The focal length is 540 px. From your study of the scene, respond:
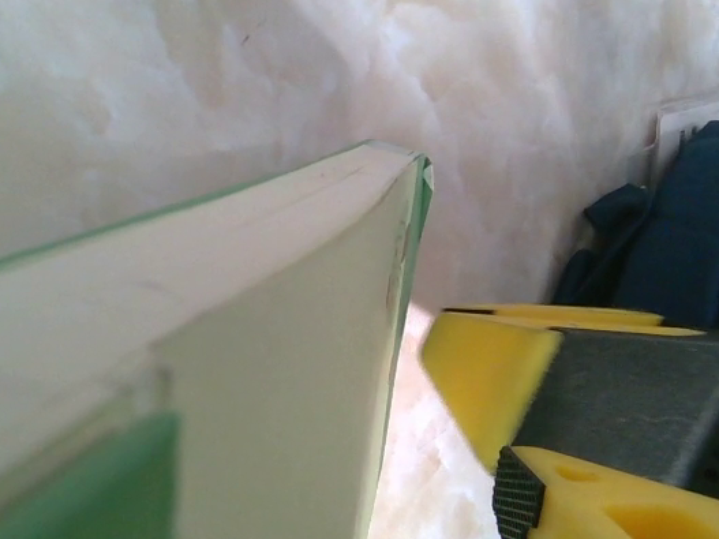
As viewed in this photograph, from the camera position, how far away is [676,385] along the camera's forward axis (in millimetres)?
109

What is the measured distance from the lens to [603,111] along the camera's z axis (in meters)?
0.257

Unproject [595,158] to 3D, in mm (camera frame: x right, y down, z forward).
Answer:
(111, -52, 259)

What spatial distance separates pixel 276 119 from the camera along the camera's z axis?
0.147 meters

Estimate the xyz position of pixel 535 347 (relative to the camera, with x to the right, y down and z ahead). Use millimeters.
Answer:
(38, 17, 117)

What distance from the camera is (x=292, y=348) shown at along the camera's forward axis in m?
0.135

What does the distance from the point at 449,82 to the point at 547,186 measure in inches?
2.98

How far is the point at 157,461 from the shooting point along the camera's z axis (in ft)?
0.286

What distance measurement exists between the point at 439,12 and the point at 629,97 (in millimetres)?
140

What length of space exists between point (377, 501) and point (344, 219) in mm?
112

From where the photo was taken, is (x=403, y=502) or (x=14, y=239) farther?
(x=403, y=502)

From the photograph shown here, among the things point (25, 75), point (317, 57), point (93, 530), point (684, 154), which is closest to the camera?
point (93, 530)

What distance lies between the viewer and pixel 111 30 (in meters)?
0.117

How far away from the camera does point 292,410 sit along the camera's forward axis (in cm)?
13.8

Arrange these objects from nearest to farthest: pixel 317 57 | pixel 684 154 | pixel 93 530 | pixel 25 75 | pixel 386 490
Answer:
1. pixel 93 530
2. pixel 25 75
3. pixel 317 57
4. pixel 386 490
5. pixel 684 154

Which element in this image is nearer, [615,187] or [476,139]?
[476,139]

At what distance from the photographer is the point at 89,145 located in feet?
0.385

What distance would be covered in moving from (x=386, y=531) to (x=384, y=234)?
11.8 centimetres

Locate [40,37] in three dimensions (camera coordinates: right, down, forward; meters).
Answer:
(-0.067, -0.049, 0.108)

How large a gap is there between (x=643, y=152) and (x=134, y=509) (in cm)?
29.5

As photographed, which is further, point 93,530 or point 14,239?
point 14,239

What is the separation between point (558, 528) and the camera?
71mm

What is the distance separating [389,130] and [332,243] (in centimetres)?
5.3
